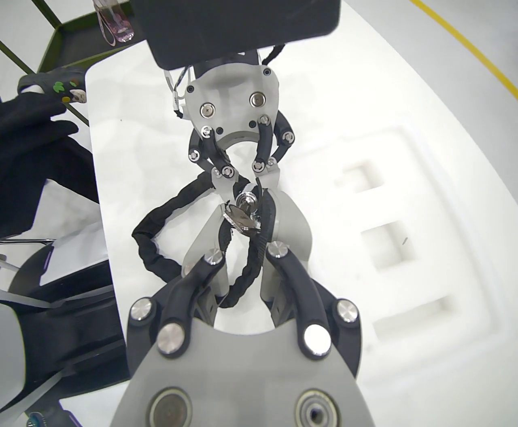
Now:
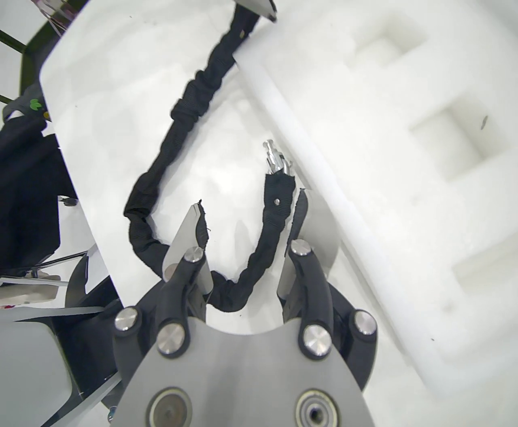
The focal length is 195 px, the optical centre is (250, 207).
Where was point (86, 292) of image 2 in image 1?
[41, 283]
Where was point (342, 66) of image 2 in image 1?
[334, 183]
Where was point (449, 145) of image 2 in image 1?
[382, 247]
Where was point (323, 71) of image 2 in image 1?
[322, 182]
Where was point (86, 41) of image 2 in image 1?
[144, 71]
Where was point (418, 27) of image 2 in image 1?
[382, 174]
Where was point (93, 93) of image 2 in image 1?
[141, 119]
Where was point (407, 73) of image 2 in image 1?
[369, 200]
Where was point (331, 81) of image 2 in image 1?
[326, 190]
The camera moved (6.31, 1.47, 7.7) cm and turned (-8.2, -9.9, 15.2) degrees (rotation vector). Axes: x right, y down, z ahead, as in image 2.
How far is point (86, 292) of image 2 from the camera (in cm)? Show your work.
In image 1: (41, 283)
Lens distortion: too large to triangulate
Estimated depth ≈ 57.8 cm
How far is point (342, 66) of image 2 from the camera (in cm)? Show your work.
In image 1: (334, 183)
Lens distortion: too large to triangulate
Estimated depth ≈ 15.3 cm
